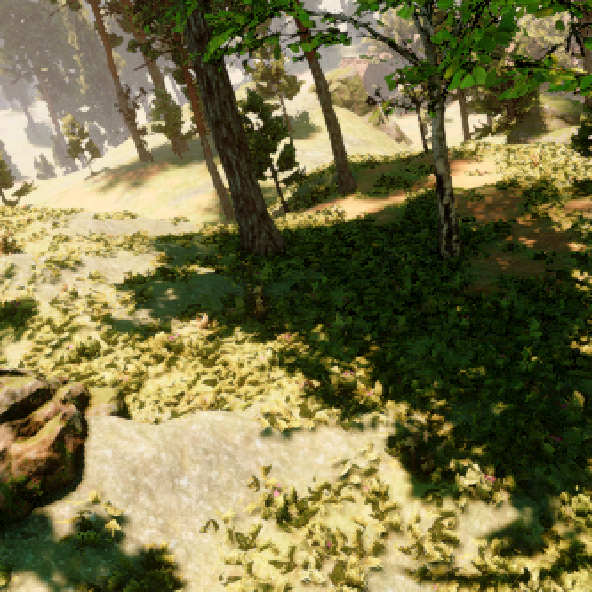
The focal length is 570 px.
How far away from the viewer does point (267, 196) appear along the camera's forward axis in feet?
140

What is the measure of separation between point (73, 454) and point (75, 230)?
1172 cm

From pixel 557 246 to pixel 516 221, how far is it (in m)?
1.91

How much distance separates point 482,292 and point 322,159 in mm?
37678

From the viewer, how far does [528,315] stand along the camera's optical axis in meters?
12.9

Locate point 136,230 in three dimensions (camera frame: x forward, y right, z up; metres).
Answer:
(19.66, -5.55, 2.25)

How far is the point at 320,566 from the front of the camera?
7707mm

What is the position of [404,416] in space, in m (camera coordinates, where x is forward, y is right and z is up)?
(9.82, 1.87, -2.10)

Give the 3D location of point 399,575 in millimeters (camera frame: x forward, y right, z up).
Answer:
(7966, 1455, -3958)

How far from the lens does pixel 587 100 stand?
3898 centimetres

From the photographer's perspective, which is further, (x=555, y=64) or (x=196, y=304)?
(x=196, y=304)

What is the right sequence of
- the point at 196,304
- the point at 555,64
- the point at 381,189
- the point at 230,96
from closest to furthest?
the point at 555,64
the point at 196,304
the point at 230,96
the point at 381,189

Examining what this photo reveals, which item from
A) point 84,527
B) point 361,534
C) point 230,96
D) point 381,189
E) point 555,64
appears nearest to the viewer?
point 84,527

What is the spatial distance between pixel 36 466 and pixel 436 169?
11743 mm

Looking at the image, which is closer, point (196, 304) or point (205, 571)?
point (205, 571)

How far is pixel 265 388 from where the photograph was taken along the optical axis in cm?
1056

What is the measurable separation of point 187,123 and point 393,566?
64070 millimetres

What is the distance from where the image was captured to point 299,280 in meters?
15.7

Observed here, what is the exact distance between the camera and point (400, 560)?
8127mm

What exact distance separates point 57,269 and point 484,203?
533 inches

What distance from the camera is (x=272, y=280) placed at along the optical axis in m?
15.4

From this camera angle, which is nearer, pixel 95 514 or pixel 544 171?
pixel 95 514

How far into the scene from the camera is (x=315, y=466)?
9.06m
